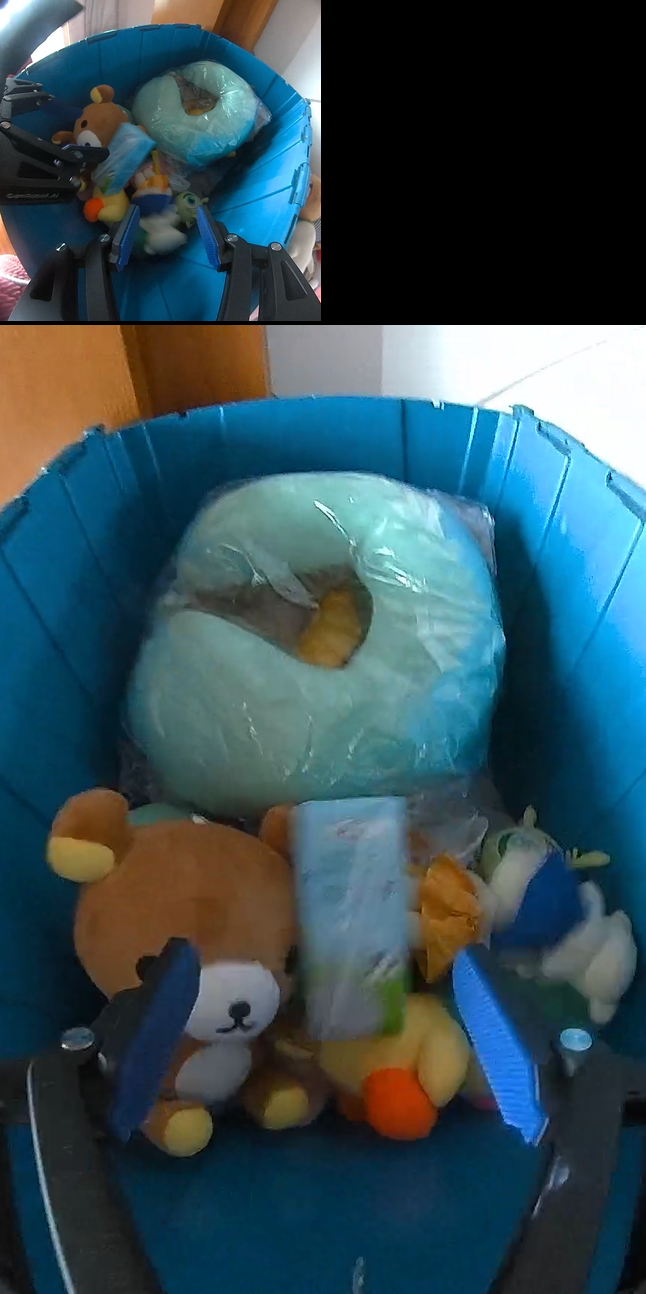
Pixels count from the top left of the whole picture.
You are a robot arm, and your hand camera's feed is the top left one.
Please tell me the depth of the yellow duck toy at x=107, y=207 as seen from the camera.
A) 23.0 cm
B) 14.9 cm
A
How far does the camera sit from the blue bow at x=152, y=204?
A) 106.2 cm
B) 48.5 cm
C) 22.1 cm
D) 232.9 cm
C
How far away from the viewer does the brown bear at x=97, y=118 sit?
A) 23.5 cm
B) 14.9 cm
A
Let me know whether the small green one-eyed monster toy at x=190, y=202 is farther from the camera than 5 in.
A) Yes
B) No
A
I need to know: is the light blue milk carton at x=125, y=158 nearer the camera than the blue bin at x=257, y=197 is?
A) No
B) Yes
A
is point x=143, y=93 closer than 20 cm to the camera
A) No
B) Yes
A
